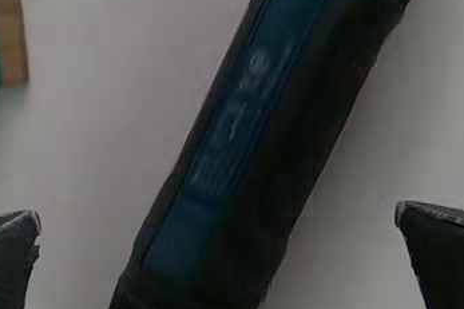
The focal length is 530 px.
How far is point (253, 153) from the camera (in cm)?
13.0
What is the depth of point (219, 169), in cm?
13.1
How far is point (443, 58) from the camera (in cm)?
14.7
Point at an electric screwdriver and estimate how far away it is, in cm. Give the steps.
Position in the image: (285, 129)
Edge pixels: (202, 107), (324, 165)
Size in pixels = √((324 - 202)² + (165 - 107)²) = 135 px
Real size ≈ 3.6 cm
Distance = focal length · real size / size in pixels = 530 · 3.6 / 135 = 14.1 cm
